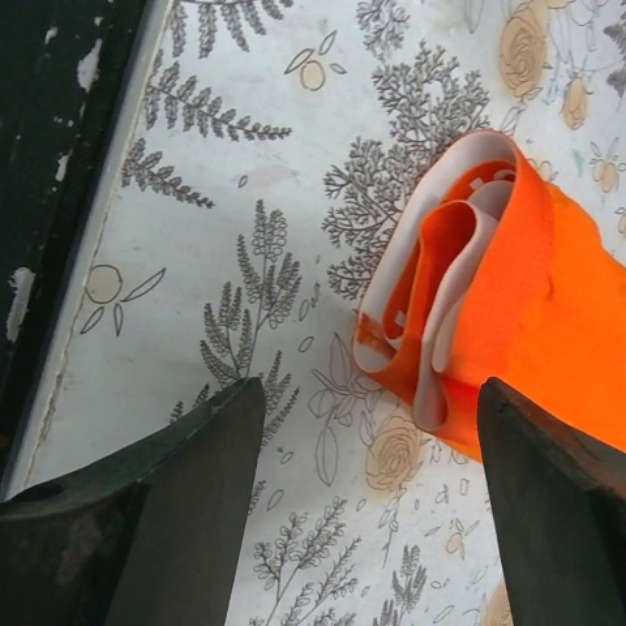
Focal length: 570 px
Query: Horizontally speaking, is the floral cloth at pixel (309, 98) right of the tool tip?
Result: No.
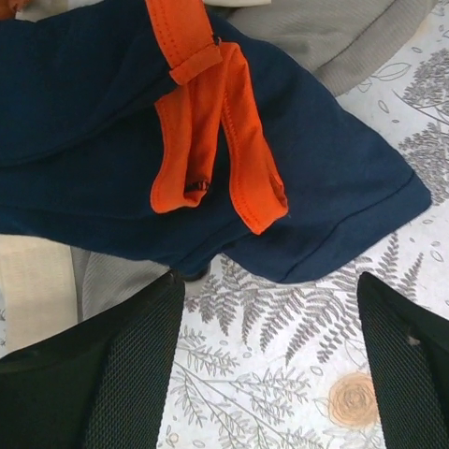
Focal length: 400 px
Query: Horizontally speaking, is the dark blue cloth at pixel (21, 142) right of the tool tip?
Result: No.
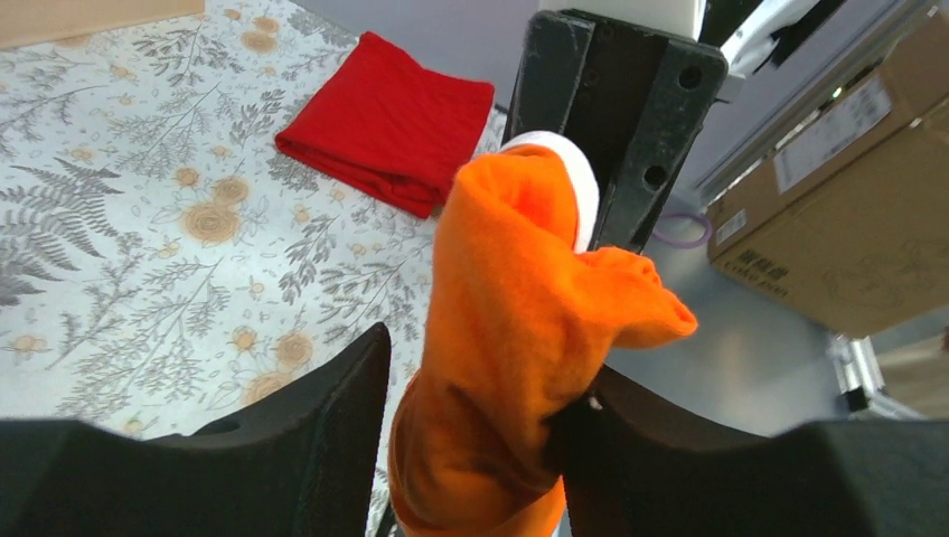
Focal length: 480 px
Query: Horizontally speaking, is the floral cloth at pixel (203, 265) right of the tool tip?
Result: No.
